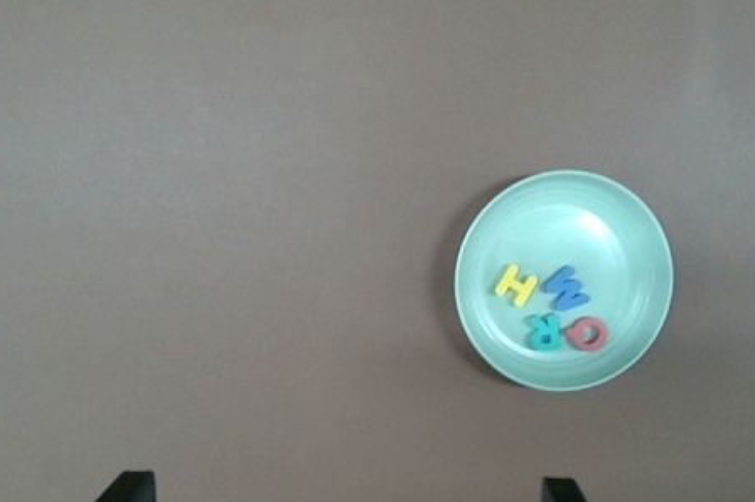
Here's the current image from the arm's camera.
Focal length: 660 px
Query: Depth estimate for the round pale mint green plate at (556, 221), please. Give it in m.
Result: 0.604 m
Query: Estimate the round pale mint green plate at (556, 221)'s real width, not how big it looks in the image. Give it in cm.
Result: 19.8 cm
